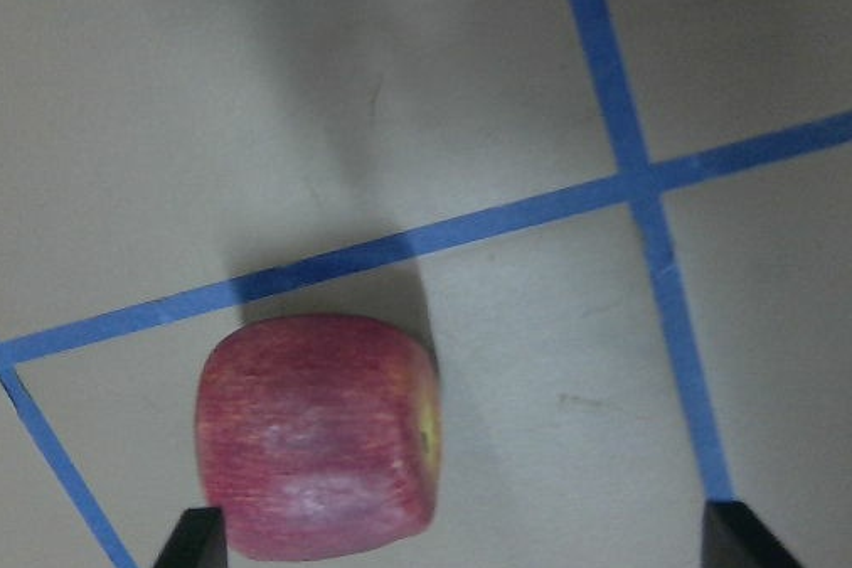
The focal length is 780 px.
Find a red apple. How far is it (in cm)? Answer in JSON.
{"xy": [317, 405], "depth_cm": 21.4}
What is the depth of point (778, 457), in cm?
25.4
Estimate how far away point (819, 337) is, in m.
0.234
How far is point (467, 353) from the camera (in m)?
0.243
